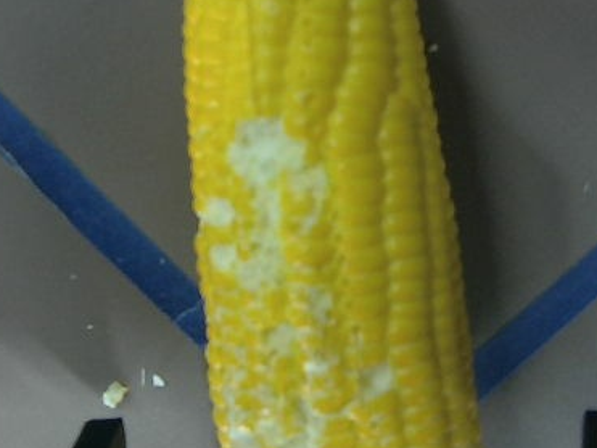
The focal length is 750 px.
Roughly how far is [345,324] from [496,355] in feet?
0.22

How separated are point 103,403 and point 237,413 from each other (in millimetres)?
55

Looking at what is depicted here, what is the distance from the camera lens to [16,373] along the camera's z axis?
0.17 metres

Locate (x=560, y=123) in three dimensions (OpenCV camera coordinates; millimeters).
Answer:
(58, -22, 165)

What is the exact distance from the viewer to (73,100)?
16.0cm

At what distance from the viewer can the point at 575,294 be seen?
0.576ft

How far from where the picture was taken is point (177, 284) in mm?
171

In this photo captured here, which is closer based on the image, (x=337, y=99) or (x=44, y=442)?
(x=337, y=99)

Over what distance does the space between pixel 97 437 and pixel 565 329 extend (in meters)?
0.11

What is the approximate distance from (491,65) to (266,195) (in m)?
0.07

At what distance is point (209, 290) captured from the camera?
135 millimetres

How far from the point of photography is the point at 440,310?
5.17 inches

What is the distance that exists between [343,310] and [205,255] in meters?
0.03

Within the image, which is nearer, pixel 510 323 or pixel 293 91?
pixel 293 91

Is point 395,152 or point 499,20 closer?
point 395,152

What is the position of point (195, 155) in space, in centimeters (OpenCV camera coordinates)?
(-1.9, -1.2, 13.3)

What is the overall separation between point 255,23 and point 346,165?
1.08 inches

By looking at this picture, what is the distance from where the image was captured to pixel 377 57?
0.12 m

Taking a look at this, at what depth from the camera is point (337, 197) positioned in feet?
0.40

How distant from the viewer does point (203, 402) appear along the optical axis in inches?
7.00

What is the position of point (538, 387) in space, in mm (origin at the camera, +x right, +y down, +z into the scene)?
(57, 38, 181)
